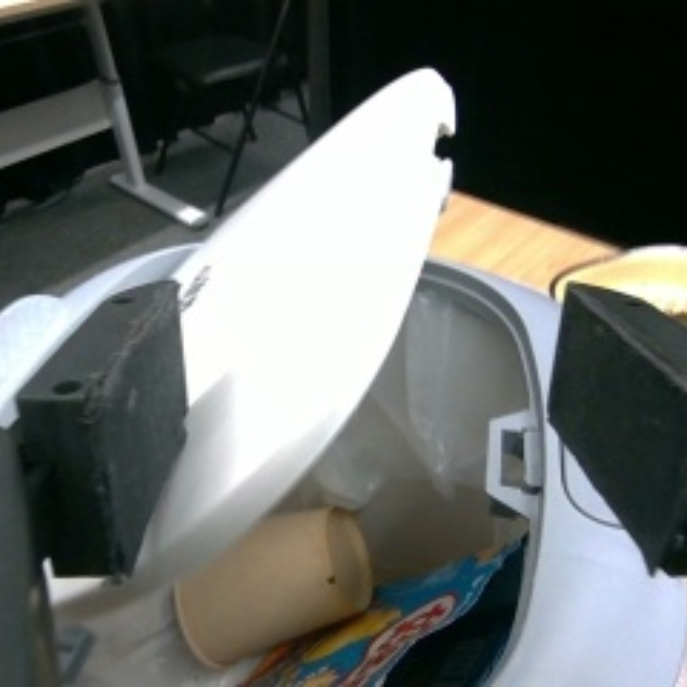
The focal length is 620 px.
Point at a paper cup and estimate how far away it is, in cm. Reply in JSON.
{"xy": [284, 585], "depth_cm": 28.2}
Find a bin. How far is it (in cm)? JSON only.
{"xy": [465, 476], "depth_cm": 26.8}
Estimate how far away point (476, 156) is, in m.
1.064
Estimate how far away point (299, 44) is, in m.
2.427
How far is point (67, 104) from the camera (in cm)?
200.6
